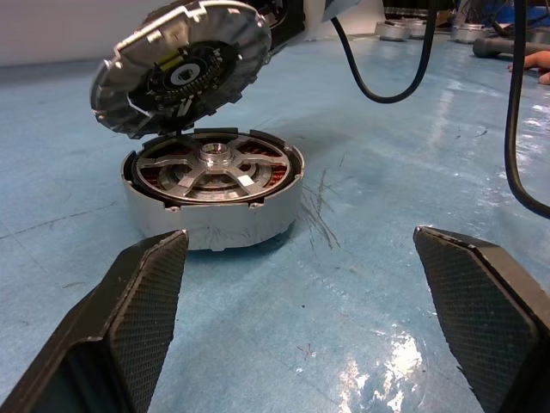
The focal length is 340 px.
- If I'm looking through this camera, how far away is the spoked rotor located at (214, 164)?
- 184 mm
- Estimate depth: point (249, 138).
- 215 mm
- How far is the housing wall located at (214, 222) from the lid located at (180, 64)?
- 73 mm
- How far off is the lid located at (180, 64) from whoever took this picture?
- 151 mm
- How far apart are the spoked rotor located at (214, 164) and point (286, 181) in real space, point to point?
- 40 mm
